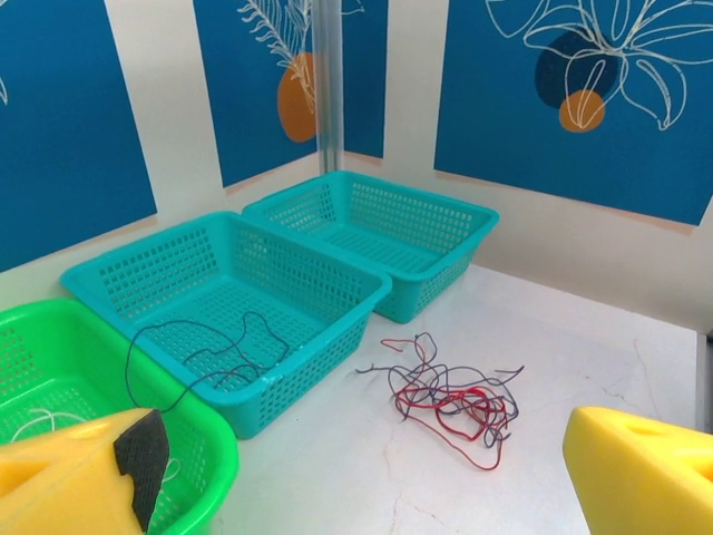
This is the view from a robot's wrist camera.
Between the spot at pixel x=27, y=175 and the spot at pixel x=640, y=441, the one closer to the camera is the spot at pixel x=640, y=441.
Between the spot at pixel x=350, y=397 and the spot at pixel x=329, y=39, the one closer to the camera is the spot at pixel x=350, y=397.
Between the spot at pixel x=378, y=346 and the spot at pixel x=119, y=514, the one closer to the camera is the spot at pixel x=119, y=514.
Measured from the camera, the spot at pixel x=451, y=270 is 0.643 m away.
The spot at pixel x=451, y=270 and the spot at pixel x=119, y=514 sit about 0.594 m from each other.
